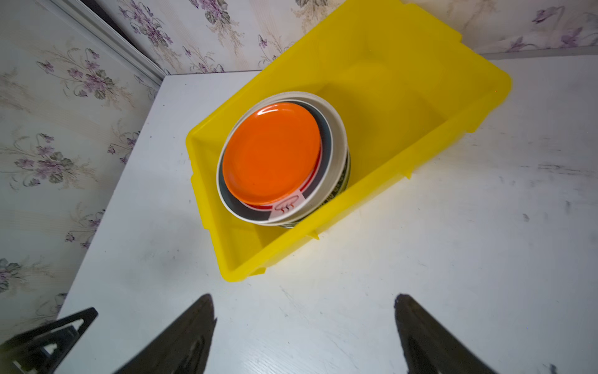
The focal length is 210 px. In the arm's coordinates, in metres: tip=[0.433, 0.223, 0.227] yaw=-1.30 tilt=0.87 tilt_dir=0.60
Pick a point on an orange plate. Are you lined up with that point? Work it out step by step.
Orange plate: at (272, 148)
Spot straight below the gripper: (357, 278)
Gap right in the picture ≈ -0.094 m
Gap up in the picture ≈ 0.164 m
Picture right, in the arm's axes = (cos(yaw), sin(yaw)) = (cos(-1.30), sin(-1.30)) = (0.267, -0.964)
Picture up, in the arm's axes = (-sin(yaw), cos(yaw)) = (0.964, 0.267)
Move = gap right × picture right + gap up × picture up = -0.094 × (0.267, -0.964) + 0.164 × (0.964, 0.267) = (0.133, 0.134) m
New position = tip + move = (0.433, 0.223) + (0.133, 0.134) = (0.566, 0.357) m
Length of the move = √(0.133² + 0.134²) = 0.189 m
Lined up (within 0.02 m)? 0.189 ≥ 0.02, so no
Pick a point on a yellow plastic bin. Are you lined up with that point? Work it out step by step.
Yellow plastic bin: at (412, 90)
Spot straight below the gripper: (357, 278)
Gap right in the picture ≈ 0.110 m
Gap up in the picture ≈ 0.258 m
Picture right, in the arm's axes = (cos(yaw), sin(yaw)) = (cos(-1.30), sin(-1.30)) = (0.267, -0.964)
Picture up, in the arm's axes = (-sin(yaw), cos(yaw)) = (0.964, 0.267)
Move = gap right × picture right + gap up × picture up = 0.110 × (0.267, -0.964) + 0.258 × (0.964, 0.267) = (0.278, -0.037) m
New position = tip + move = (0.433, 0.223) + (0.278, -0.037) = (0.711, 0.186) m
Length of the move = √(0.278² + (-0.037)²) = 0.280 m
Lined up (within 0.02 m)? 0.280 ≥ 0.02, so no
